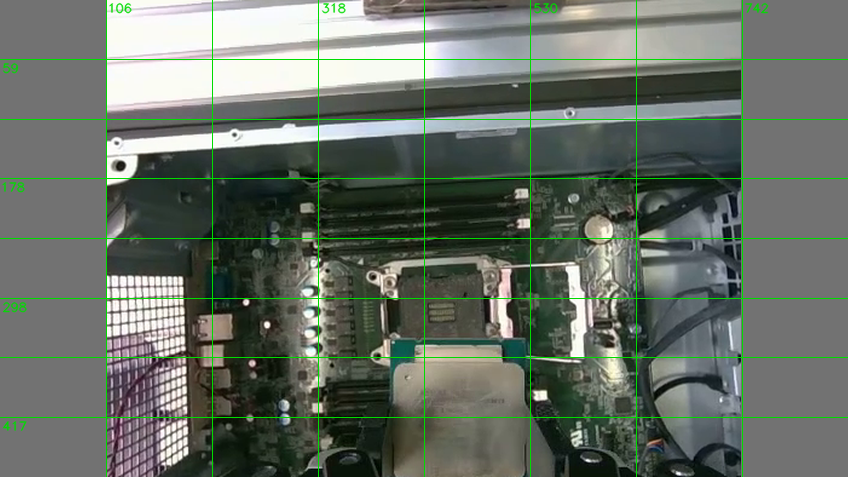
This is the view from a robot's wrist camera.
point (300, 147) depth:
25 cm.
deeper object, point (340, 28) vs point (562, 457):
Point (340, 28).
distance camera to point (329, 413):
33 cm.
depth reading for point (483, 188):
34 cm.
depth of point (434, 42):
38 cm.
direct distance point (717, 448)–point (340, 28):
41 cm.
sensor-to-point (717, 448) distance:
31 cm.
